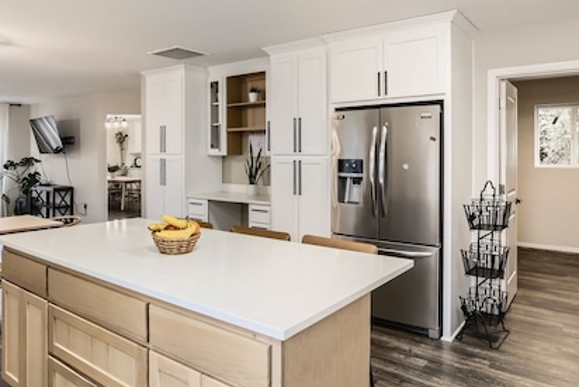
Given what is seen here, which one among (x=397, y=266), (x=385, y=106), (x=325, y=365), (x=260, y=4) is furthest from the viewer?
(x=385, y=106)

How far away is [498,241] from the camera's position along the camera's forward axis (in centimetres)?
391

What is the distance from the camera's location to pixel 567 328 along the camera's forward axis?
3.78m

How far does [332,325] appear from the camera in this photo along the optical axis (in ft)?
5.22

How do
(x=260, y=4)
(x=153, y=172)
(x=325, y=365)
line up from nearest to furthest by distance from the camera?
1. (x=325, y=365)
2. (x=260, y=4)
3. (x=153, y=172)

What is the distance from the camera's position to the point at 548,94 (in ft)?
20.8

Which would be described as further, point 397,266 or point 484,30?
point 484,30

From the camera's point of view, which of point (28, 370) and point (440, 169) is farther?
point (440, 169)

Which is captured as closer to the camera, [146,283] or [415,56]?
[146,283]

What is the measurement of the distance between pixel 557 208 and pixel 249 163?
4.42m

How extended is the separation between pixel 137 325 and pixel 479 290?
319 cm

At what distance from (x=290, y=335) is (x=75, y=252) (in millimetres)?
1360

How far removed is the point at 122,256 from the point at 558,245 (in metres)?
6.37

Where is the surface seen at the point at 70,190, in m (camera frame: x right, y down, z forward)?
(-4.11, -0.06, 8.06)

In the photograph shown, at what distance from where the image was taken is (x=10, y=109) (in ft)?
28.4

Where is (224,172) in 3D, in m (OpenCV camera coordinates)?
(-0.83, -0.27, 5.50)

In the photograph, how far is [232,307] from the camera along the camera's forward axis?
1.42m

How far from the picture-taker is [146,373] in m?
1.69

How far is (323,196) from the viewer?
400 centimetres

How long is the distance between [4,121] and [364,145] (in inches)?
316

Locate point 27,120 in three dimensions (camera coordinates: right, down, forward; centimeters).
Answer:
(-556, -155, 893)

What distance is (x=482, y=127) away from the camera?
12.6ft

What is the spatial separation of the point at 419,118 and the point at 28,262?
280 cm
